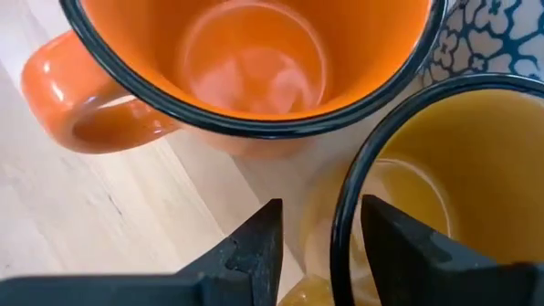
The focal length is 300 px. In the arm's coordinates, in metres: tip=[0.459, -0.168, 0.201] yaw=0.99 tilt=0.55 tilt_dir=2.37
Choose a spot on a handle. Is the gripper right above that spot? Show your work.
Handle: at (69, 89)
Spot straight below the gripper: (320, 213)
Gap right in the image ~ -0.078 m
Gap up in the image ~ 0.035 m
Image right, in the arm's axes = (cos(yaw), sin(yaw)) = (cos(0.99), sin(0.99)) = (0.549, 0.836)
Image up, in the arm's axes = (-sin(yaw), cos(yaw)) = (-0.836, 0.549)
Move = gap right * image right + gap up * image up = -0.078 * (0.549, 0.836) + 0.035 * (-0.836, 0.549) = (-0.072, -0.046) m
Goal = tip + move = (0.459, -0.168) + (-0.072, -0.046) = (0.387, -0.214) m
Length of the move = sqrt((-0.072)**2 + (-0.046)**2) = 0.085 m
Lined up (within 0.02 m)? 0.085 >= 0.02, so no
